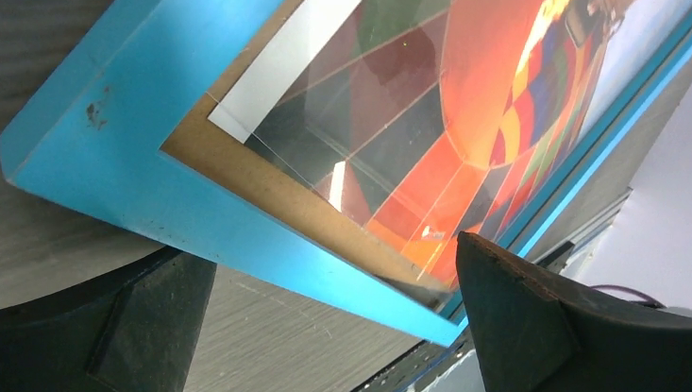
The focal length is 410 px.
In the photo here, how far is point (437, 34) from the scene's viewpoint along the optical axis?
0.165 metres

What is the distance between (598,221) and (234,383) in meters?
0.606

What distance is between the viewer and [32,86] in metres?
0.092

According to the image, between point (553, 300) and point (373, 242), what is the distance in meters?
0.135

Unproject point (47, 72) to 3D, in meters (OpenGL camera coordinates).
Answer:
(-0.069, 0.029, -0.092)

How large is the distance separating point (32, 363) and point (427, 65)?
159mm

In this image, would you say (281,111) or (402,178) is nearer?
(281,111)

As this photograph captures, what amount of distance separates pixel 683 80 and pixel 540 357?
60.1cm

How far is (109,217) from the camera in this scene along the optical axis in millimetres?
97

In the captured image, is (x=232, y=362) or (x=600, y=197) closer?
(x=232, y=362)

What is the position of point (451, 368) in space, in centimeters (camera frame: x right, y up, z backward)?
(12.8, -20.9, -49.8)

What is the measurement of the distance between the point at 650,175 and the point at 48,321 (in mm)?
784

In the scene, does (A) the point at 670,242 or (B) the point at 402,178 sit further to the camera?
(A) the point at 670,242

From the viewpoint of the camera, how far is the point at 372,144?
0.174m

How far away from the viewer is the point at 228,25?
0.091m

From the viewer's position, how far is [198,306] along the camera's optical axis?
132 millimetres

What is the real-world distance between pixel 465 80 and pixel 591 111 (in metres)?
0.191

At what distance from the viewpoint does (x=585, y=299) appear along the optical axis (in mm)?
84

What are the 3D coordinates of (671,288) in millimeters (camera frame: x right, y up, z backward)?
(539, -153, -677)

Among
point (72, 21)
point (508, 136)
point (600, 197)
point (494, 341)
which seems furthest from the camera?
point (600, 197)

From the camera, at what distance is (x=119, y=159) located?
0.298 ft

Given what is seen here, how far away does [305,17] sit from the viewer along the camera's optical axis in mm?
121

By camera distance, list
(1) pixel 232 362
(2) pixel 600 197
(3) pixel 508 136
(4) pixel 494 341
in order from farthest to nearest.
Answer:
(2) pixel 600 197 → (3) pixel 508 136 → (1) pixel 232 362 → (4) pixel 494 341
